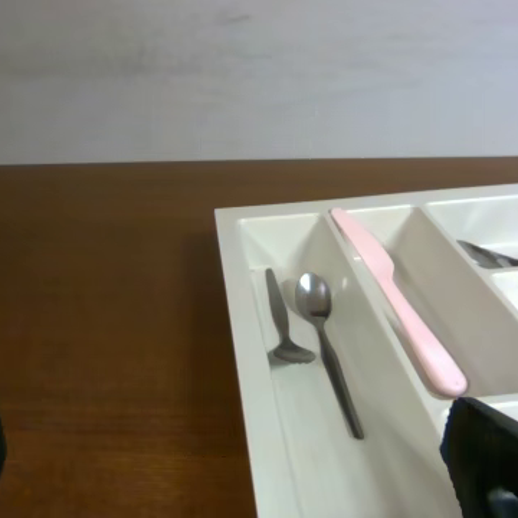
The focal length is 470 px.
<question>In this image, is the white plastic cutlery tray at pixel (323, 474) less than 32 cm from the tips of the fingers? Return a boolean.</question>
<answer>True</answer>
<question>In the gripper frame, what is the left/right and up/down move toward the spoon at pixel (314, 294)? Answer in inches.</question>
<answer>It's 2.7 in to the right and 4.5 in down.</answer>
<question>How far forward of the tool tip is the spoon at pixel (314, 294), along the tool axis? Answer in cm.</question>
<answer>Around 25.1 cm to go.</answer>
